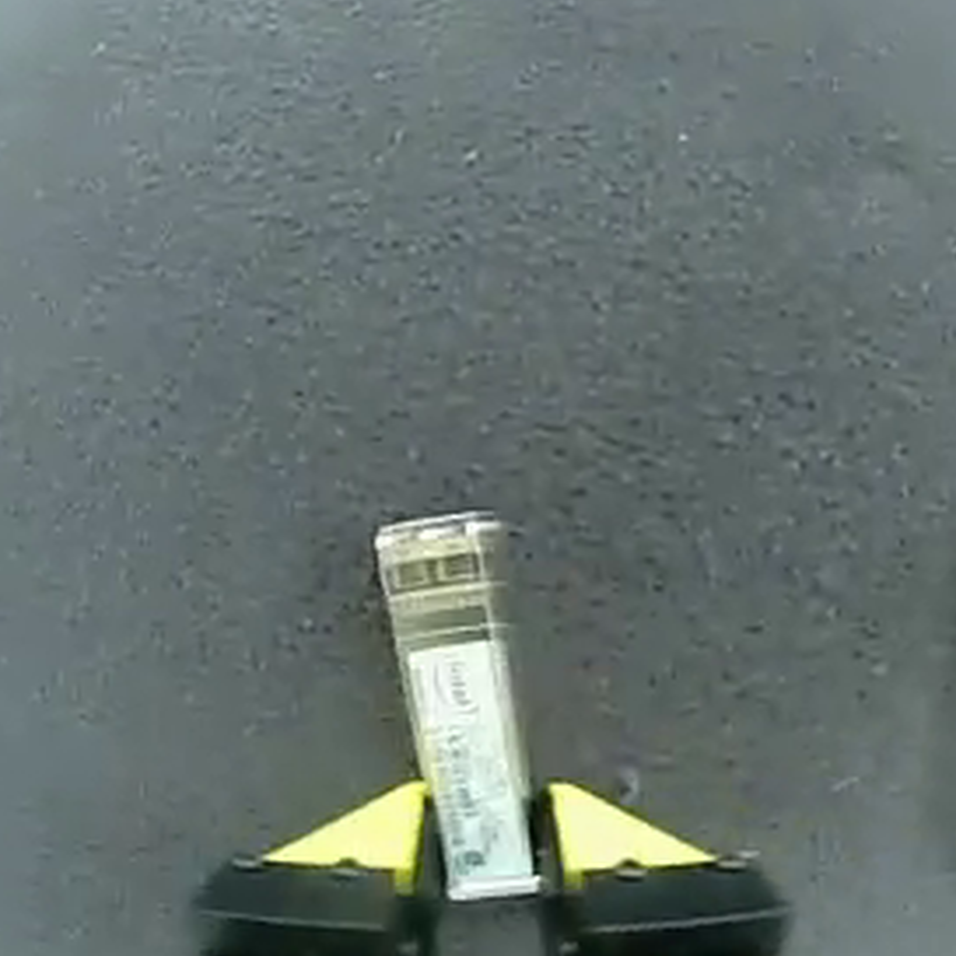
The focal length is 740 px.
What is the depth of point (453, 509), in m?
0.105
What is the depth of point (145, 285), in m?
0.111
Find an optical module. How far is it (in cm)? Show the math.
Location: (456, 656)
Endpoints: (410, 712), (514, 701)
Size in pixels = sqrt((514 - 410)^2 + (712 - 701)^2) = 105 px
Actual size: about 1.5 cm
Depth = focal length * actual size / size in pixels = 740 * 1.5 / 105 = 10.6 cm
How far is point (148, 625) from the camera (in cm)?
10.8
